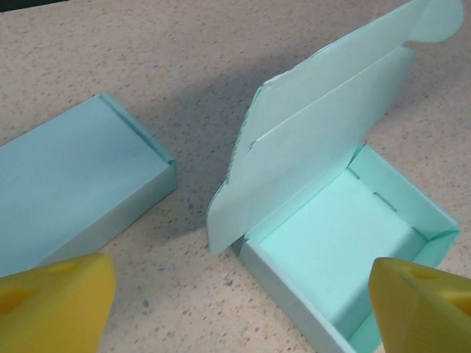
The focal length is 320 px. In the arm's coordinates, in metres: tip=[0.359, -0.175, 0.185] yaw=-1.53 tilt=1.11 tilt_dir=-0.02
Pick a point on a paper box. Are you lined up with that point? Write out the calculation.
Paper box: at (317, 206)
Going straight down, the gripper lands at: (211, 341)
Offset right in the picture ≈ 0.092 m
Offset up in the picture ≈ 0.112 m
Picture right, in the arm's axes = (cos(yaw), sin(yaw)) = (cos(-1.53), sin(-1.53)) = (0.041, -0.999)
Picture up, in the arm's axes = (-sin(yaw), cos(yaw)) = (0.999, 0.041)
Move = offset right × picture right + offset up × picture up = 0.092 × (0.041, -0.999) + 0.112 × (0.999, 0.041) = (0.116, -0.087) m
New position = tip + move = (0.359, -0.175) + (0.116, -0.087) = (0.475, -0.262) m
Distance to move = √(0.116² + (-0.087)²) = 0.145 m
Lined up (within 0.02 m)? 0.145 ≥ 0.02, so no
